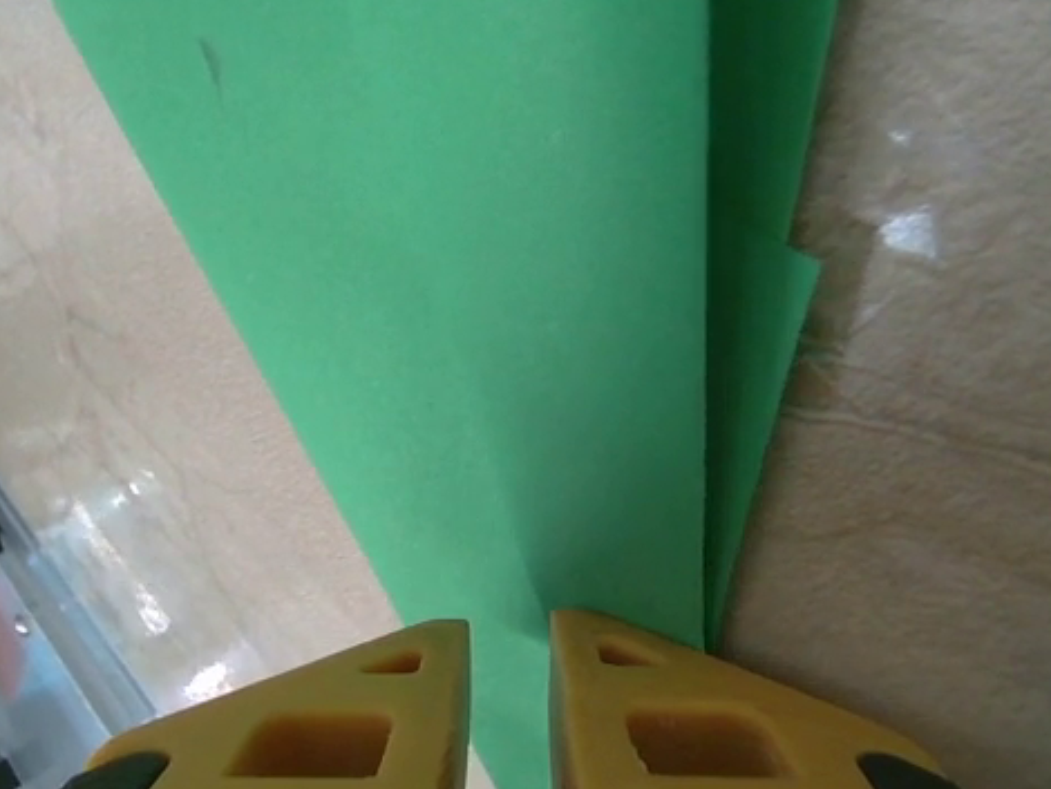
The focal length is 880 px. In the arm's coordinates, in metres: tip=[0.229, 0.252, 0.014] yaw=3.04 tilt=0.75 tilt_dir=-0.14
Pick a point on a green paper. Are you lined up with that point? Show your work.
Green paper: pixel (470, 253)
Where the gripper would land if lowered vertically: (549, 625)
Error right in the picture: about -0.010 m
Error up in the picture: about 0.042 m
Picture right, in the arm's axes = (cos(yaw), sin(yaw)) = (cos(3.04), sin(3.04)) = (-0.995, 0.101)
Picture up, in the arm's axes = (-sin(yaw), cos(yaw)) = (-0.101, -0.995)
Move = error right * picture right + error up * picture up = -0.010 * (-0.995, 0.101) + 0.042 * (-0.101, -0.995) = (0.006, -0.043) m
Goal = tip + move = (0.229, 0.252) + (0.006, -0.043) = (0.235, 0.209) m
Length of the move = sqrt(0.006^2 + (-0.043)^2) = 0.043 m
Lined up (within 0.02 m)? 0.043 >= 0.02, so no
